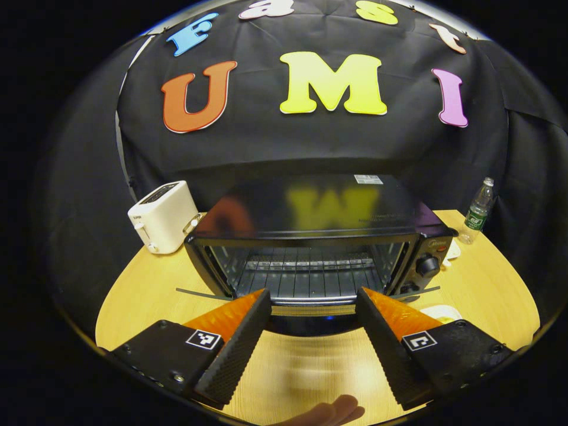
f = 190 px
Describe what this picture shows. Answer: A gripper with black and orange jaws faces an open black toaster oven on a wooden table, with a white toaster, a bottle and a black cloth with colorful letters around it.
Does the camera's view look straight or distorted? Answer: It is distorted by a fisheye lens, with curved edges and dark corners.
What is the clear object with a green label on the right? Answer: A plastic bottle
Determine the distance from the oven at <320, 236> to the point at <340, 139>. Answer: about 430 mm
